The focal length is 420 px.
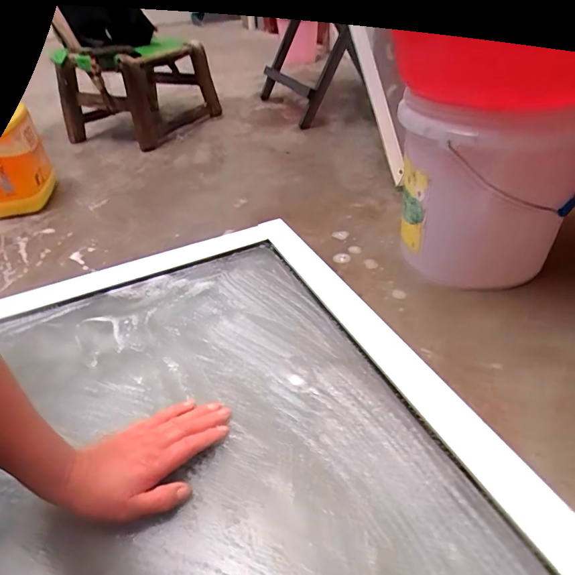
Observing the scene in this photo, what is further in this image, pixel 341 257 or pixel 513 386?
pixel 341 257

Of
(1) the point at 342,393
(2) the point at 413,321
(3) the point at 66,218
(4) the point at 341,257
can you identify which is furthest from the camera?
(3) the point at 66,218

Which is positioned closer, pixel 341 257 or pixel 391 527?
pixel 391 527

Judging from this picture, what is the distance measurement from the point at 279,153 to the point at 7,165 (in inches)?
25.05

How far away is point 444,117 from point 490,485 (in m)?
0.453

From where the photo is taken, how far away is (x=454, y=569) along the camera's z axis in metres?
0.350

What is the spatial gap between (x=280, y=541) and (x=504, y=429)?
270 mm

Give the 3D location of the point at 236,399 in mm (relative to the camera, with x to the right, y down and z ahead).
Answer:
(-61, 134, 501)

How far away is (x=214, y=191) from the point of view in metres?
1.024

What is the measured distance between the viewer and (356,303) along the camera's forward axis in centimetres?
61.5

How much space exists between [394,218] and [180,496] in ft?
2.003

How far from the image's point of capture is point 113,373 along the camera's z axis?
547 millimetres

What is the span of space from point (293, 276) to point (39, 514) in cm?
44.7

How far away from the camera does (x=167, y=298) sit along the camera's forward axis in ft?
2.176

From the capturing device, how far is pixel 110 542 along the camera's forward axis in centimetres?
39.0

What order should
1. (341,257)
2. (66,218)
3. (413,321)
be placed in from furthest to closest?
(66,218) → (341,257) → (413,321)

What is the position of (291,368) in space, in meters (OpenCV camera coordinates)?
(0.005, 0.104, 0.537)

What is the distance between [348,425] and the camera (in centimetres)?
46.4

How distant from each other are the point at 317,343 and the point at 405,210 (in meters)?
0.285

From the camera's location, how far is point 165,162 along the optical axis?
3.808 feet

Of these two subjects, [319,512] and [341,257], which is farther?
[341,257]

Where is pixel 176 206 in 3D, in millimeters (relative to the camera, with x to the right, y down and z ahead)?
(-263, -192, 992)

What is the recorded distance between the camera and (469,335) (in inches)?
22.63
